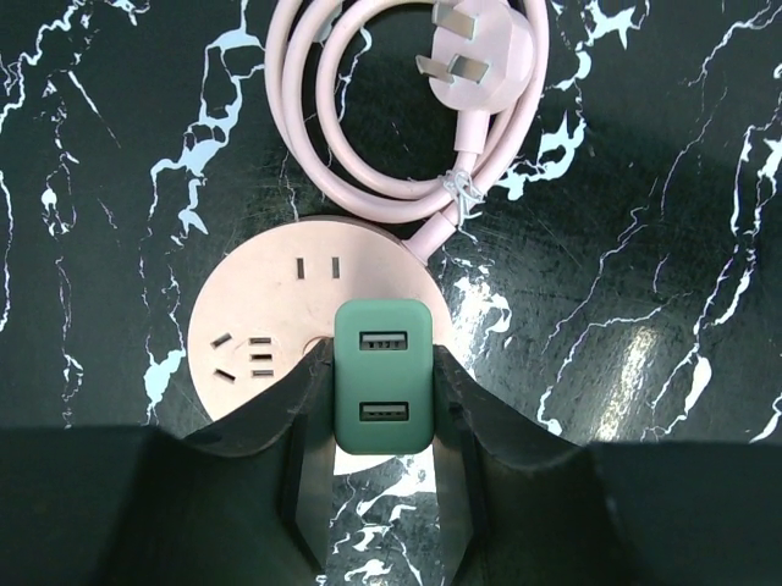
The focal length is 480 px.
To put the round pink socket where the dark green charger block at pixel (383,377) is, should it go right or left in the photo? Right.
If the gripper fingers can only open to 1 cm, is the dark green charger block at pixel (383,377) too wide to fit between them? Yes.
